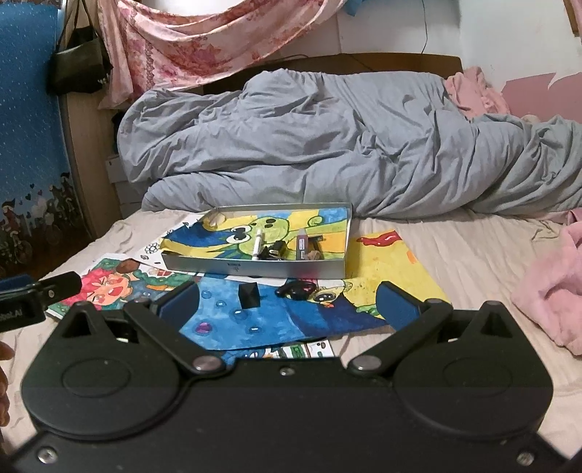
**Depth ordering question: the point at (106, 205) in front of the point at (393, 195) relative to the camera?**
No

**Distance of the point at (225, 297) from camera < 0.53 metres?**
Yes

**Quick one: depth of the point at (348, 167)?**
Estimated at 0.611 metres.

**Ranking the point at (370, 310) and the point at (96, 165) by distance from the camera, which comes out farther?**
The point at (96, 165) is further.

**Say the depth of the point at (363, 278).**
That's 0.399 metres.

